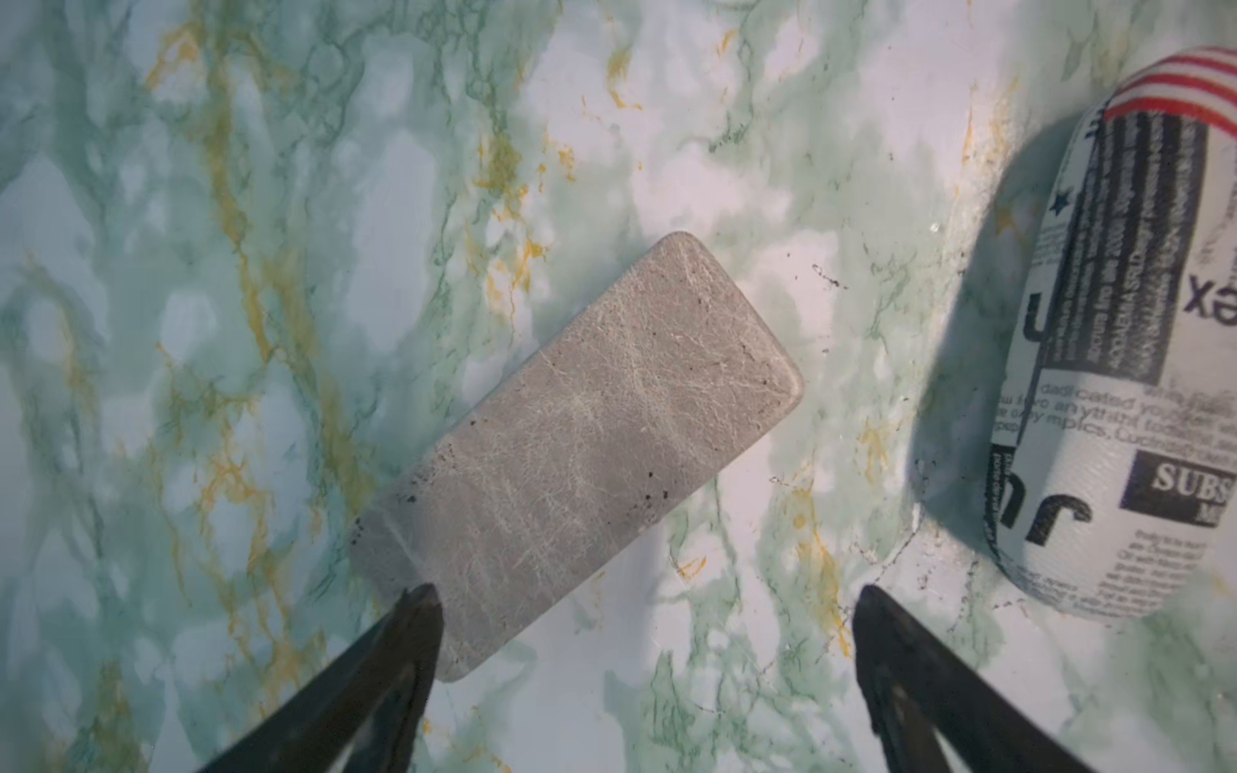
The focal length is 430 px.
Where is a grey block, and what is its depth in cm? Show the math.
Position in the image: (663, 382)
Opposite edges: (504, 382), (634, 537)
Size in the image = √((634 − 504)² + (537 − 382)²) = 202 px
True size ≈ 6.5 cm
Depth = focal length × true size / size in the image = 430 × 6.5 / 202 = 13.8 cm
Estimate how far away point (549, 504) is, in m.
0.15
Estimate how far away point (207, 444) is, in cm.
19.8
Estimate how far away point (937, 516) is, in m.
0.16
